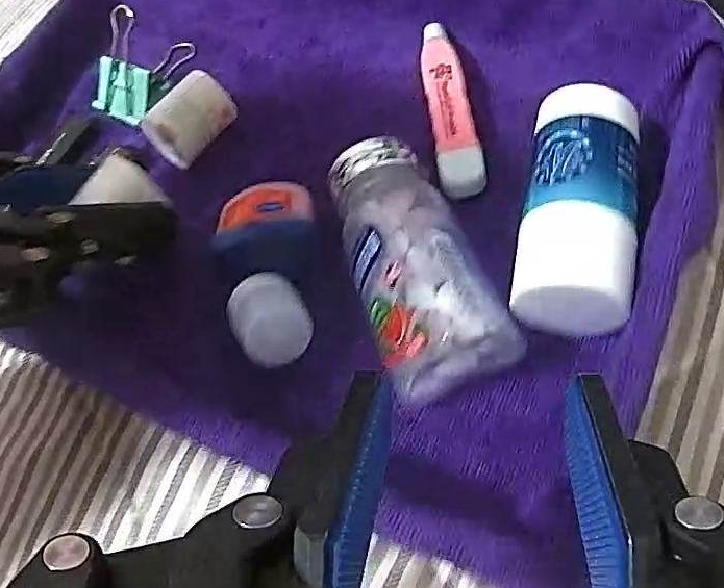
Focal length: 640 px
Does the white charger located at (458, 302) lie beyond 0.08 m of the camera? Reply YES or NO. not visible
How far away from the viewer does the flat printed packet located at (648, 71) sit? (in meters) flat printed packet not found
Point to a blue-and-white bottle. (574, 206)
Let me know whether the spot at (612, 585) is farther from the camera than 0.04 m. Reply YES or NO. YES
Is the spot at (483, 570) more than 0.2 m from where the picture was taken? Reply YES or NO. NO
